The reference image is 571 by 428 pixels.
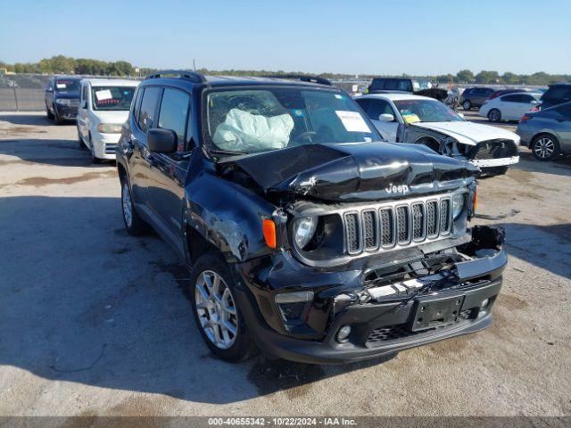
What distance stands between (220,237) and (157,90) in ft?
8.47

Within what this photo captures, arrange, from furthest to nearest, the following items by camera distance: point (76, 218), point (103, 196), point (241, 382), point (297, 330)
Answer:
point (103, 196)
point (76, 218)
point (241, 382)
point (297, 330)

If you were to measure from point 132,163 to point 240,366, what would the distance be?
3.10 meters

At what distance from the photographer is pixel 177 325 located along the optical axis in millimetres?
3934

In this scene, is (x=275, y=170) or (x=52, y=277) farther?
(x=52, y=277)

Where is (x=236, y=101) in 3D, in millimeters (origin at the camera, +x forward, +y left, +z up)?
(3986, 417, 968)

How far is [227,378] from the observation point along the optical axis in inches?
128

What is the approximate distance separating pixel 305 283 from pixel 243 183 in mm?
848

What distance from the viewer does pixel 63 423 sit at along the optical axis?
282 centimetres

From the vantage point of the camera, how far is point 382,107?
1061cm

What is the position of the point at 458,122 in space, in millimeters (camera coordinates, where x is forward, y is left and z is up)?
(10188, -3784, 2005)

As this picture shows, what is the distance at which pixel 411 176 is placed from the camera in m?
3.05

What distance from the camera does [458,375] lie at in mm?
3303

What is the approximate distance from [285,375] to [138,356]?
3.69 ft

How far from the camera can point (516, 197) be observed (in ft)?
28.3

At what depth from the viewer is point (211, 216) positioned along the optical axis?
317 cm

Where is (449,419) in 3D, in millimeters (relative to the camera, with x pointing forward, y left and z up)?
(2875, -1013, -1272)

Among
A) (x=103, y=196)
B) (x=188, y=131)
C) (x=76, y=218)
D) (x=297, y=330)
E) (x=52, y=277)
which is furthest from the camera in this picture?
(x=103, y=196)

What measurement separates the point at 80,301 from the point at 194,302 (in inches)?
56.4

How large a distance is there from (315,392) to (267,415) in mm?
383

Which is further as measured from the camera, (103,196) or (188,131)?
(103,196)

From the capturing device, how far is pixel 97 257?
543cm

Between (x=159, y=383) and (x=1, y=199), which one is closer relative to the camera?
(x=159, y=383)
